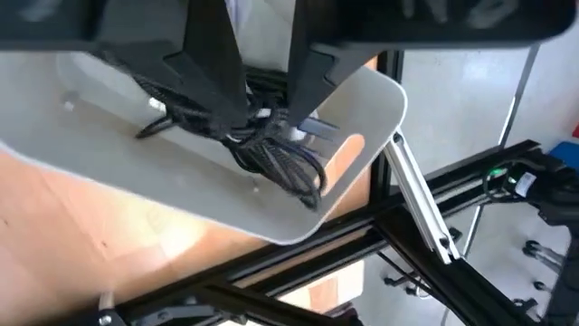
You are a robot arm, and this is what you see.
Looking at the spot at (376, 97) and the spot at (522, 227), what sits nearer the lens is the spot at (376, 97).
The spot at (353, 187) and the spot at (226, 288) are 17.1 centimetres apart.
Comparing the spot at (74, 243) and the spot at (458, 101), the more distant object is the spot at (458, 101).
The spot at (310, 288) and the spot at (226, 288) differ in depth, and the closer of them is the spot at (226, 288).
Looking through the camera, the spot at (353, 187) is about 33.6 centimetres away.
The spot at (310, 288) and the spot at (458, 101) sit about 141.9 centimetres from each other.
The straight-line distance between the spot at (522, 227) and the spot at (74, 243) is 355.1 centimetres.
